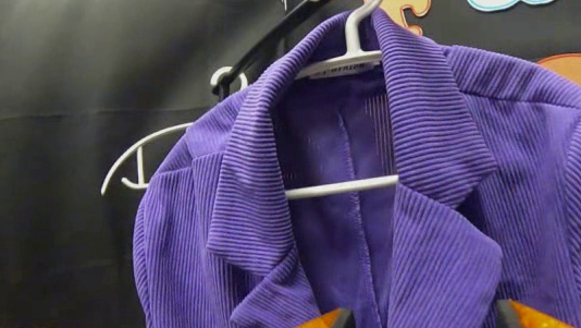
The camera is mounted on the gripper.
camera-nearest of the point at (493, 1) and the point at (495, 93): The point at (495, 93).
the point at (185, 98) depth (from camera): 1.164 meters.
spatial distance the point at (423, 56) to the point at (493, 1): 0.618 meters.
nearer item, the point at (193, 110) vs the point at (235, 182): The point at (235, 182).
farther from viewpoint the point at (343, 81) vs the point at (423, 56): The point at (343, 81).
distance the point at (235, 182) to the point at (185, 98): 1.004 meters.
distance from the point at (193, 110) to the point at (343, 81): 0.989 meters.
